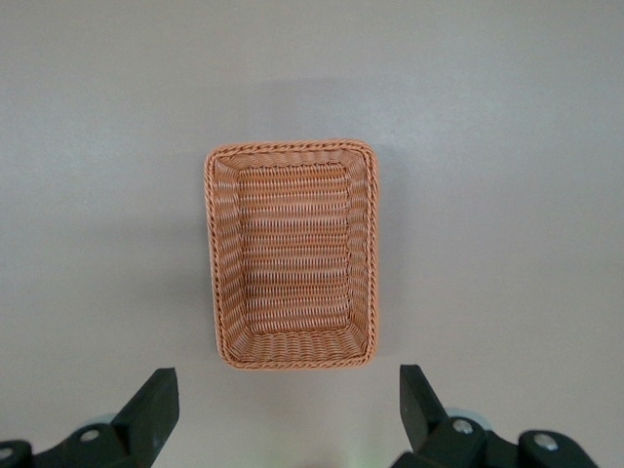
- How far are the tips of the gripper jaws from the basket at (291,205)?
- about 17.7in
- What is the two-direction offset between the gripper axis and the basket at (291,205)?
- 0.9in to the left / 2.2in up
